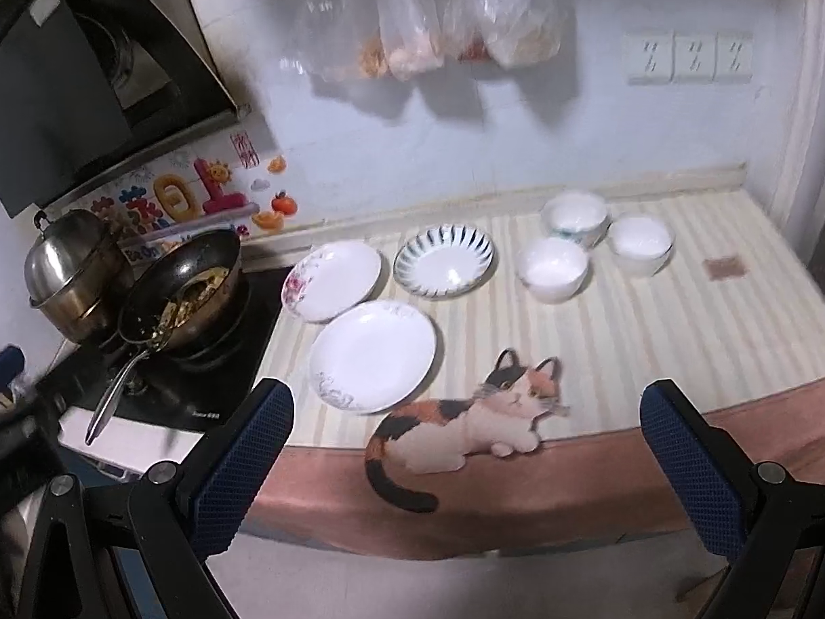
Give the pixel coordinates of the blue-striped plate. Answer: (446,263)
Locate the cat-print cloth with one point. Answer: (470,419)
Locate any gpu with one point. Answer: I'd need a view that shows the gpu, and this one doesn't.
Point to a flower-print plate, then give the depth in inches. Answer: (334,280), 30.9 in
